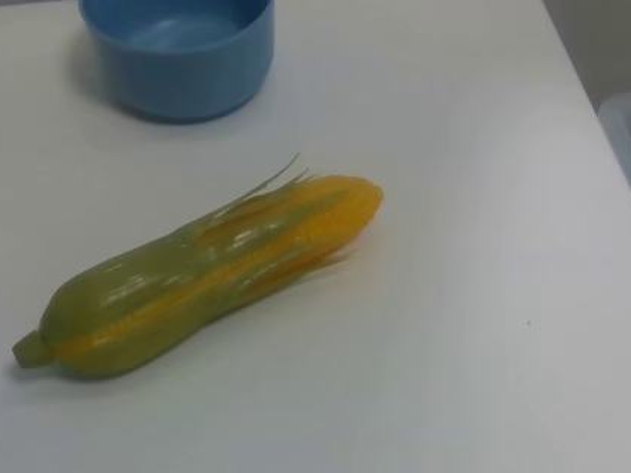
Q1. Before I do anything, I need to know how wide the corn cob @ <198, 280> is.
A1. Around 0.048 metres, I'd say.

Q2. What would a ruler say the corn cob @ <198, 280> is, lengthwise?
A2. Around 0.199 metres, longest side.

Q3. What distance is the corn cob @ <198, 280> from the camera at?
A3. It's about 0.431 metres away.

